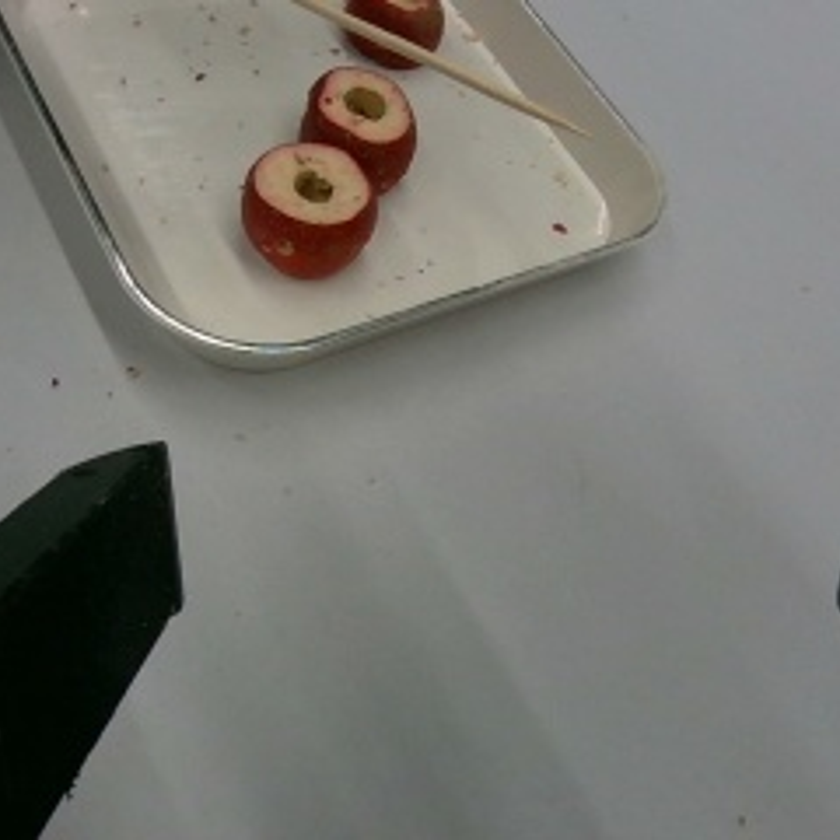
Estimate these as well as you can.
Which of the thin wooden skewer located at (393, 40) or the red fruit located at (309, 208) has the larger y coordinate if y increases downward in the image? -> the red fruit
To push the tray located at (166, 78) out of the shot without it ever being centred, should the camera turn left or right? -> right
